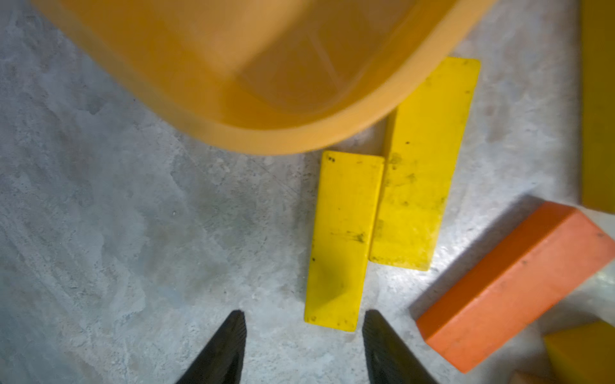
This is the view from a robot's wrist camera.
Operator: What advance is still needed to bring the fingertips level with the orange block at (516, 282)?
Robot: About 0.4 in.
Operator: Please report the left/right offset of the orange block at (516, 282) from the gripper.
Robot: 3.9 in right.
